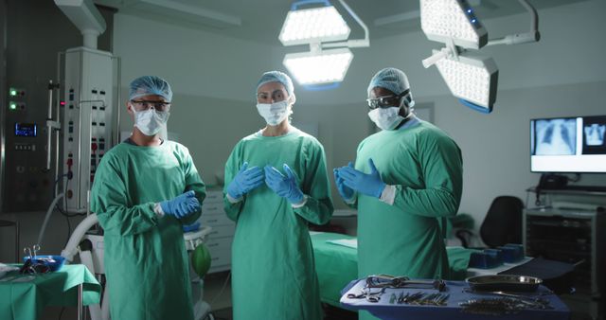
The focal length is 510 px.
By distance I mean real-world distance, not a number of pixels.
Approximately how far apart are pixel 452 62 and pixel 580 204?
275cm

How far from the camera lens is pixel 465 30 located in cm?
217

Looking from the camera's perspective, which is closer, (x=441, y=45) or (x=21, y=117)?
(x=21, y=117)

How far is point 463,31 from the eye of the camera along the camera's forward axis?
218cm

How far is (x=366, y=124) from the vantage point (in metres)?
6.05

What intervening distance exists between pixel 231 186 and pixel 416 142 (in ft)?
2.80

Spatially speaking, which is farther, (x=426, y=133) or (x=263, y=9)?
(x=263, y=9)

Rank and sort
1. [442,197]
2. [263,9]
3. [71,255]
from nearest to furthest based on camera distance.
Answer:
[442,197]
[71,255]
[263,9]

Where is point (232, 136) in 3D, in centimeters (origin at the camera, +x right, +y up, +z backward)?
(-80, 26, -580)

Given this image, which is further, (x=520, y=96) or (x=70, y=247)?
(x=520, y=96)

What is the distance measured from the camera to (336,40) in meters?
2.80

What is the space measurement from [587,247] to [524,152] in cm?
111

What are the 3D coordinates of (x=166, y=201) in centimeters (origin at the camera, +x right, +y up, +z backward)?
(-60, -18, -226)

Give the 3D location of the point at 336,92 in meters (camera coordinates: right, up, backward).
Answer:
(0.42, 0.84, -6.34)

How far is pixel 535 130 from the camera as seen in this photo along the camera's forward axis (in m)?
4.58

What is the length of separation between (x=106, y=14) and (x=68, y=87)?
1.29m

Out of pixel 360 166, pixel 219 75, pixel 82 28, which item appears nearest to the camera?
pixel 360 166

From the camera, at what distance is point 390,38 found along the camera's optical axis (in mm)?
5828

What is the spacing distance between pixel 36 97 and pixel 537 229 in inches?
175

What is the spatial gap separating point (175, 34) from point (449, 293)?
443cm

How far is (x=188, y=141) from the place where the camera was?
5.38 m

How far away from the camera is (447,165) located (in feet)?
6.89

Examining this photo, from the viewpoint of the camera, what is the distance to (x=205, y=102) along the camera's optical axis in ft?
18.2
